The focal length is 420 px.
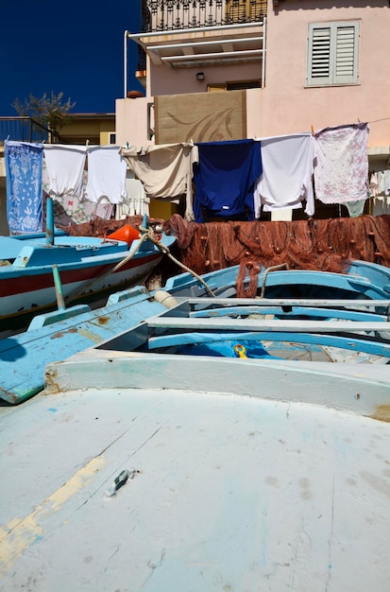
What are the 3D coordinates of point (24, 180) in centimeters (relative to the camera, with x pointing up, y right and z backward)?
(297, -439, -1074)

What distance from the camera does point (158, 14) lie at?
44.9ft

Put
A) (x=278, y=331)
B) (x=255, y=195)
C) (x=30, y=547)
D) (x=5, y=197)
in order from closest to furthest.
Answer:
(x=30, y=547)
(x=278, y=331)
(x=255, y=195)
(x=5, y=197)

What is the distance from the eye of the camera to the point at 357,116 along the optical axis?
1142 cm

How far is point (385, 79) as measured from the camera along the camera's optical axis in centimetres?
1135

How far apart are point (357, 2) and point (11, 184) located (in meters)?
10.4

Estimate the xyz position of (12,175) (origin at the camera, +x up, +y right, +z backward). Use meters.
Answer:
(3.08, -4.66, -10.70)

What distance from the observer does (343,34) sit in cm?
1155

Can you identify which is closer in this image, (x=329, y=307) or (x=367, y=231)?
(x=329, y=307)

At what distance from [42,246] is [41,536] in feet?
15.1

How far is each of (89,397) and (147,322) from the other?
3.43 ft

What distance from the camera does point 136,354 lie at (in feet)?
6.87

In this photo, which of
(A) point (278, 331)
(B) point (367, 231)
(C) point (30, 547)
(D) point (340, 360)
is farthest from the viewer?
(B) point (367, 231)

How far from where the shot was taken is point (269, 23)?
11.7 metres

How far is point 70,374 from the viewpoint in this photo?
203cm

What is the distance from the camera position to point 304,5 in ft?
38.0

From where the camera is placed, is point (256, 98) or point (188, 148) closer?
point (188, 148)

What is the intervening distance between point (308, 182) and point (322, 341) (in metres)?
7.17

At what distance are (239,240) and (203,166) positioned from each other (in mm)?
3272

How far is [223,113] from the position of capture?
11.2 metres

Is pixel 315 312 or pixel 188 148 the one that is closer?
pixel 315 312

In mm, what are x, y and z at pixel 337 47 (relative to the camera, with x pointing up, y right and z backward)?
(6823, 3925, -11523)

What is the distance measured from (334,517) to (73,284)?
4.94 meters
